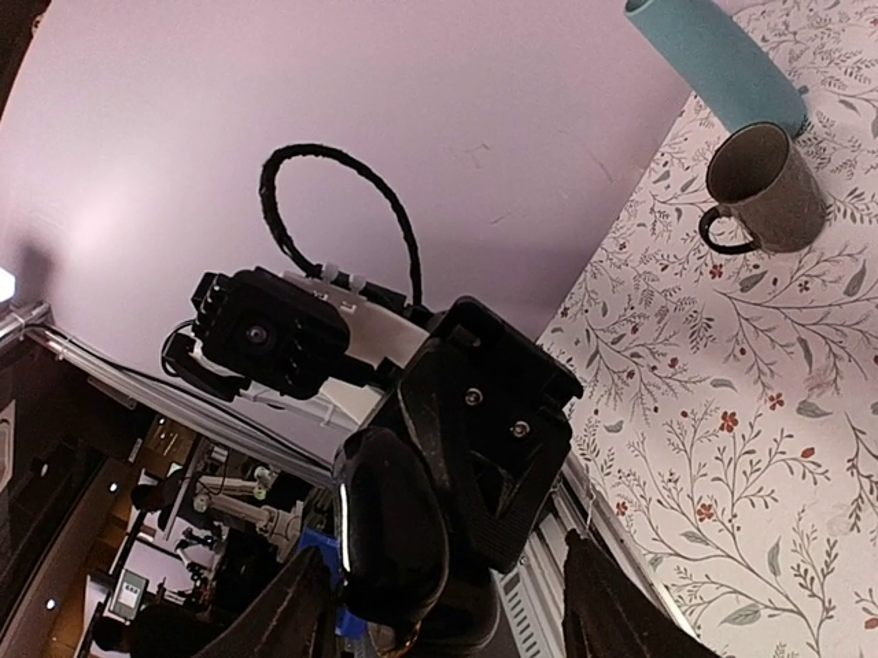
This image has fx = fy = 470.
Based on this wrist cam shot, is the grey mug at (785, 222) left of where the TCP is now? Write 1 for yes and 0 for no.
0
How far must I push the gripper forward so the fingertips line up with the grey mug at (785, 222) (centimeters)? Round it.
~25 cm
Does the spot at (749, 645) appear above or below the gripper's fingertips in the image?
below
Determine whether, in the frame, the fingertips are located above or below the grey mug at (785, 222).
below
